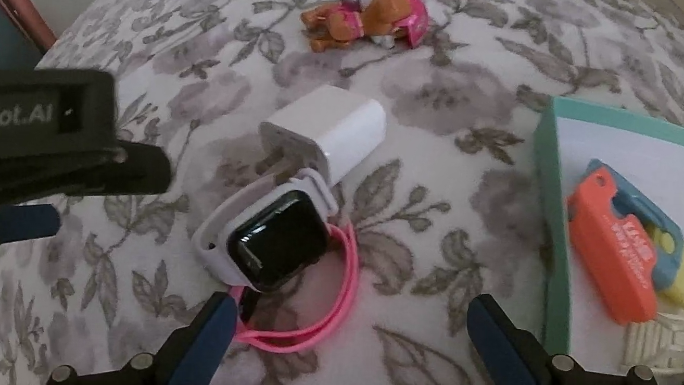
How wide is the smartwatch at column 269, row 230 from the gripper's point of view in millimeters? Just the number.
=> 57
